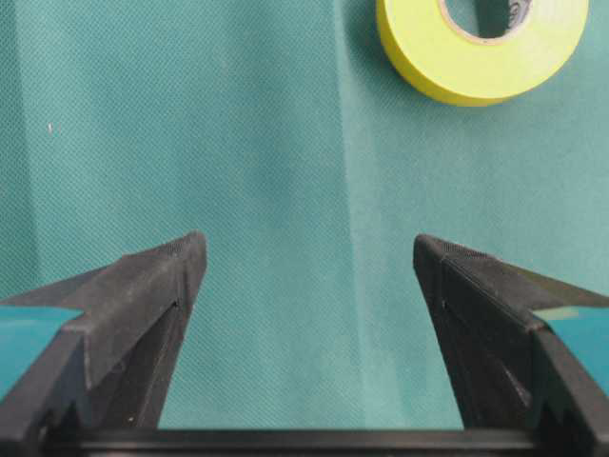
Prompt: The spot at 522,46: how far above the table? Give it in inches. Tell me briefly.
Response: It's 0.7in up.

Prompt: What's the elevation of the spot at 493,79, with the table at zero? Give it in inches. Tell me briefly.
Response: Its height is 0.7in.

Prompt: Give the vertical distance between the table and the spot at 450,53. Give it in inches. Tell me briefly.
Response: It's 0.7in up.

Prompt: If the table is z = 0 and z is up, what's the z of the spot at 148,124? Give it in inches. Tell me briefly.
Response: It's 0.0in up.

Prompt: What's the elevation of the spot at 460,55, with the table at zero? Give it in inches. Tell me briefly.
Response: Its height is 0.7in.

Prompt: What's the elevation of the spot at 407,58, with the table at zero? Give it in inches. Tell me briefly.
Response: It's 0.7in up.

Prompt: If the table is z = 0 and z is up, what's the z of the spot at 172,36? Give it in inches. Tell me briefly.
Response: Its height is 0.0in.

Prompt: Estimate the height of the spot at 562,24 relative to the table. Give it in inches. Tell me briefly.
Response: Its height is 0.7in.

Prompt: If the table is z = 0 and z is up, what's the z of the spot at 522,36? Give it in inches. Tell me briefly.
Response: Its height is 0.7in.

